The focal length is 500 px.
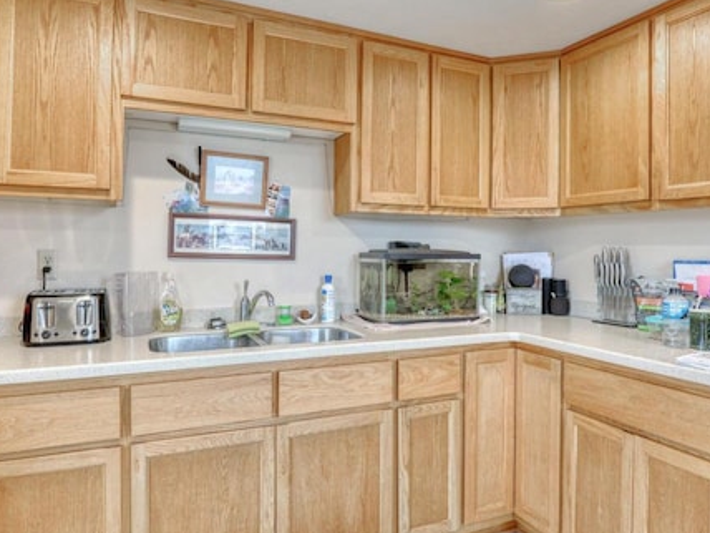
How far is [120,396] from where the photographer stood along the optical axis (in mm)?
1514

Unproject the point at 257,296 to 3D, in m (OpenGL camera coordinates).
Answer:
(-0.43, -0.13, -2.24)

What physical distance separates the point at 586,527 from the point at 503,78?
196 centimetres

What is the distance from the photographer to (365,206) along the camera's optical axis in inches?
88.1

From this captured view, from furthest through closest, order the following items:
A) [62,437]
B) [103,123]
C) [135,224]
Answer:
[135,224], [103,123], [62,437]

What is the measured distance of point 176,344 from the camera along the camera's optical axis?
2.02 meters

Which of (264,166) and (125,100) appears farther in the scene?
(264,166)

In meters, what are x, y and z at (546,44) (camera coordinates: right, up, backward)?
(0.88, 1.02, -2.31)

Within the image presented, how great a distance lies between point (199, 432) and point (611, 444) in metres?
1.39

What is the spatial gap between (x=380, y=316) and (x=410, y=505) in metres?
0.78

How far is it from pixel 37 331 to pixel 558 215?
7.39 ft

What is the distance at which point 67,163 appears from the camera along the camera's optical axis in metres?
1.73

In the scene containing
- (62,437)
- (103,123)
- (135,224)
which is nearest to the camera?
(62,437)

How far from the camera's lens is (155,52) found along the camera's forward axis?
183 cm

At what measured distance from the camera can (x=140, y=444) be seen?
1542 millimetres

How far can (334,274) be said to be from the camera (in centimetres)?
250

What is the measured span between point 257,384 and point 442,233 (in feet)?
4.67

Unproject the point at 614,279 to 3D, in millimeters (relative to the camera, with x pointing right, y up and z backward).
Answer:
(1205, -60, -2357)

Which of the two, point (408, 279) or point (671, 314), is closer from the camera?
point (671, 314)

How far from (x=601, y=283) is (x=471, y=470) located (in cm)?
107

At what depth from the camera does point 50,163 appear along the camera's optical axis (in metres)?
1.71

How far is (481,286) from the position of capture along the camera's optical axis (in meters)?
2.77

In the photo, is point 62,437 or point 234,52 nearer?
point 62,437
